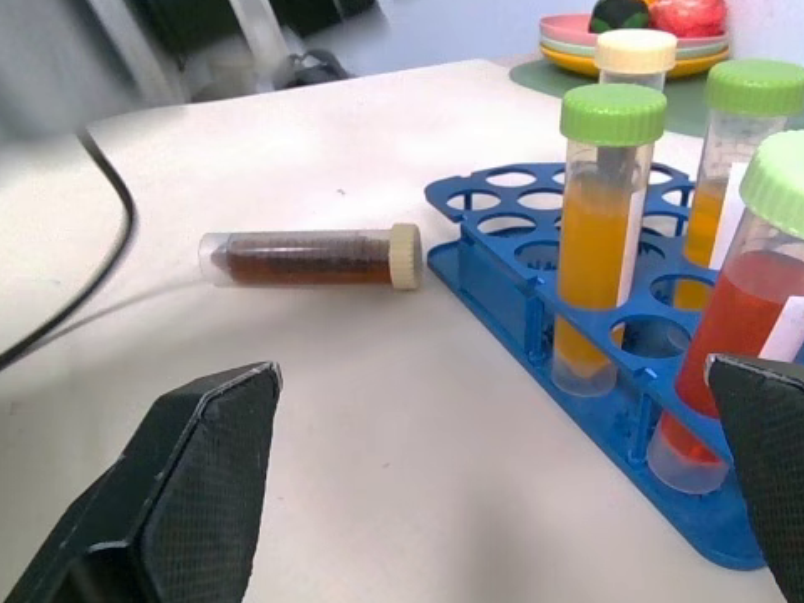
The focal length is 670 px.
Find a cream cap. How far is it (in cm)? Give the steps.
Pixel: (404, 257)
Endpoints: (406, 223), (406, 288)
Apparent size = 288 - 223 = 65 px
Actual size ≈ 3.4 cm
Distance = focal length * actual size / apparent size = 670 * 3.4 / 65 = 35.0 cm
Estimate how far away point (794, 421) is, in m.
0.08
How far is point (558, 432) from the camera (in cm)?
25.8
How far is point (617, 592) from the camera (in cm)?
19.7
